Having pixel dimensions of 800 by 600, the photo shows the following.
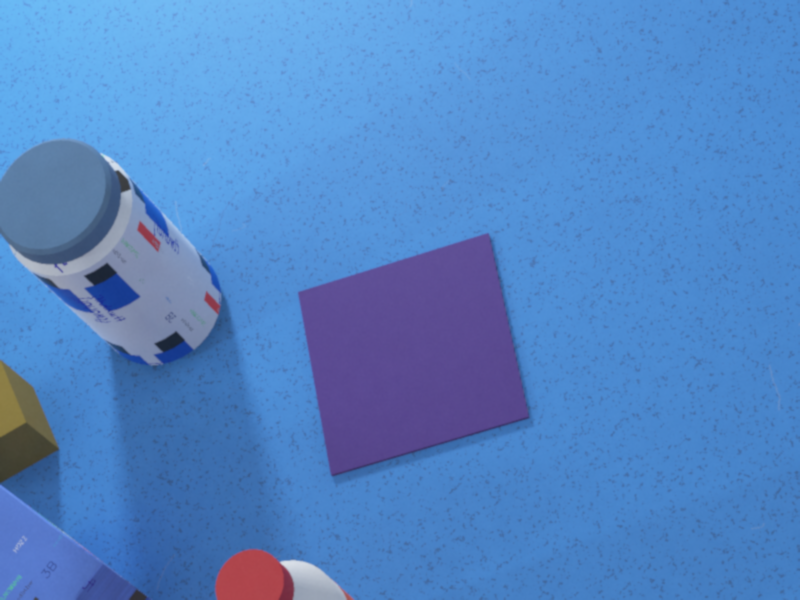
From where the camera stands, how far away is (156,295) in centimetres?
125.6

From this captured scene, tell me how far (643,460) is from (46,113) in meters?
0.388

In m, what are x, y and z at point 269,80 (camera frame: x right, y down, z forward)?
(-0.067, -0.113, 1.363)

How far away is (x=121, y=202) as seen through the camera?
1214mm

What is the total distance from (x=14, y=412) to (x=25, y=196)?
127 mm

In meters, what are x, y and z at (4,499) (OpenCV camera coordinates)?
(-0.182, 0.092, 1.225)

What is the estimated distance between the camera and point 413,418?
126.0cm

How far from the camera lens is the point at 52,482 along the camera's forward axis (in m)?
1.310

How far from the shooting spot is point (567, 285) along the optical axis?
4.151 ft

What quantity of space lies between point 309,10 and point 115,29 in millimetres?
109

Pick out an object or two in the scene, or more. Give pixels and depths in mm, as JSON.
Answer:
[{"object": "tile", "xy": [412, 355], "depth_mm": 1274}]

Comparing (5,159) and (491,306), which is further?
(5,159)

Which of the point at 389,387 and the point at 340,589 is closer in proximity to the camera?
the point at 340,589

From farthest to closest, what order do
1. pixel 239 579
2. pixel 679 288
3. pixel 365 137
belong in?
pixel 365 137, pixel 679 288, pixel 239 579

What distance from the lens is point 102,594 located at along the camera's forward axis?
3.970ft

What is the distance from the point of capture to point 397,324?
128.3 centimetres

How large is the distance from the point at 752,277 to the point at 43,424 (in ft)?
1.167

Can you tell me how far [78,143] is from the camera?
1.214 meters
